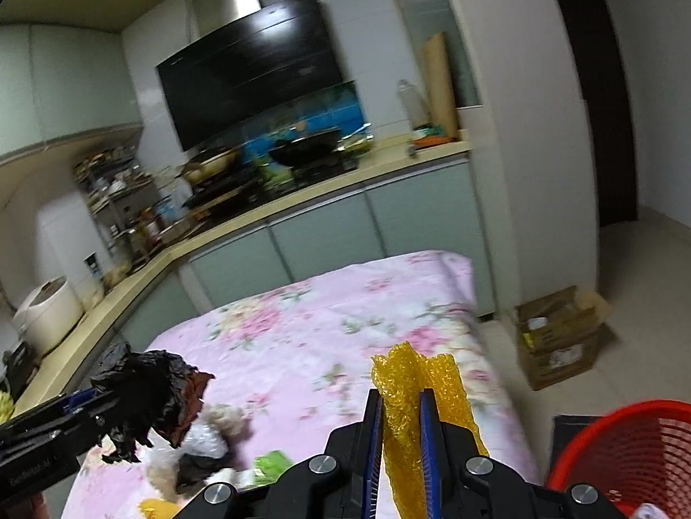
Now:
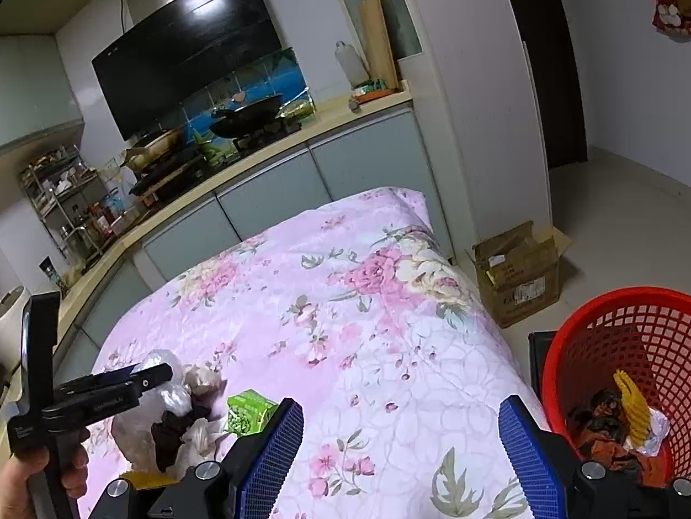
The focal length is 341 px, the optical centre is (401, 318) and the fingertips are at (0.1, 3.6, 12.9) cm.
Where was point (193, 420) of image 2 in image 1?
[220, 467]
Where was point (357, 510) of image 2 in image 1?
out of view
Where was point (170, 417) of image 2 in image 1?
[201, 457]
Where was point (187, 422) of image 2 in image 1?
[215, 467]
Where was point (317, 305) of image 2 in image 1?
[350, 379]
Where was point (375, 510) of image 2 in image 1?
out of view
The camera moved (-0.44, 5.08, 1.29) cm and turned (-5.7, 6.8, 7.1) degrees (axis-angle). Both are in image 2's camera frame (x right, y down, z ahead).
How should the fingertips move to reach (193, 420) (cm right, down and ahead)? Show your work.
Same point in image 1: (220, 467)
Lens distortion: too large to triangulate
Depth ≈ 26.7 cm
Right of the camera ≈ -19.6 cm
Down from the camera ≈ 9.5 cm
From the fingertips = (right, down, depth) − fingertips = (-19.6, 9.5, 26.7) − (0.1, 3.6, 12.9) = (-19.7, 5.9, 13.8) cm
Between the fingers? no
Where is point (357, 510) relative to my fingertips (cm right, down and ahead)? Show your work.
Same point in image 1: out of view, so can't triangulate
Depth ≈ 18.6 cm
Right of the camera ≈ -2.7 cm
Down from the camera ≈ 11.9 cm
From the fingertips = (right, down, depth) − fingertips = (-2.7, 11.9, 18.6) − (0.1, 3.6, 12.9) = (-2.8, 8.3, 5.7) cm
Between the fingers? no
